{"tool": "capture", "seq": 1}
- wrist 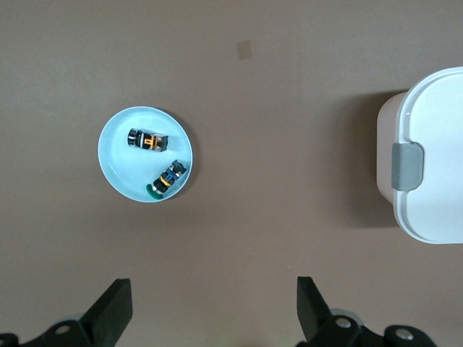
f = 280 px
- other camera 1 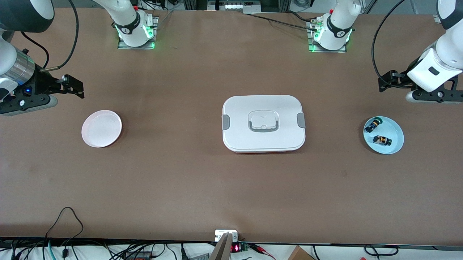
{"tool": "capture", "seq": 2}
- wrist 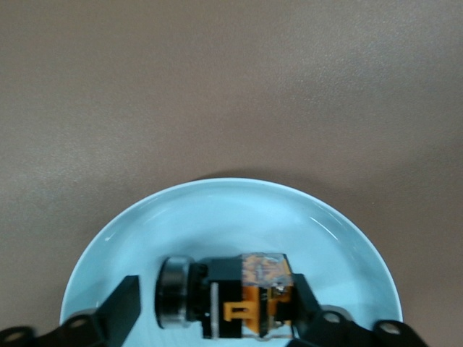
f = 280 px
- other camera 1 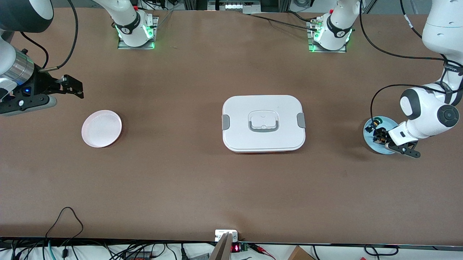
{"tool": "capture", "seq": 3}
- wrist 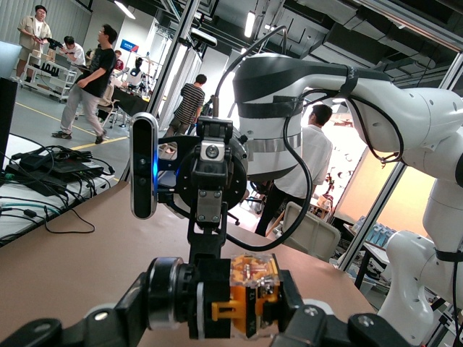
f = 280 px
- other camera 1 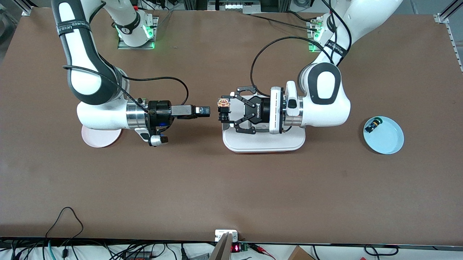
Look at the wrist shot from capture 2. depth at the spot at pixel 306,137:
15.3 cm
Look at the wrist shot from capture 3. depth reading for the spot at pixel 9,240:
69.8 cm
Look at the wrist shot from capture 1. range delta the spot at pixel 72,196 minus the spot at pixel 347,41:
10.7 cm
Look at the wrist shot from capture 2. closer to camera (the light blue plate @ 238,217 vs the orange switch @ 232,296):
the orange switch
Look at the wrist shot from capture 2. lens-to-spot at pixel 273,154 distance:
15.5 cm
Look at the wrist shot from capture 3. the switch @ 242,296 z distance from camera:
13.1 cm
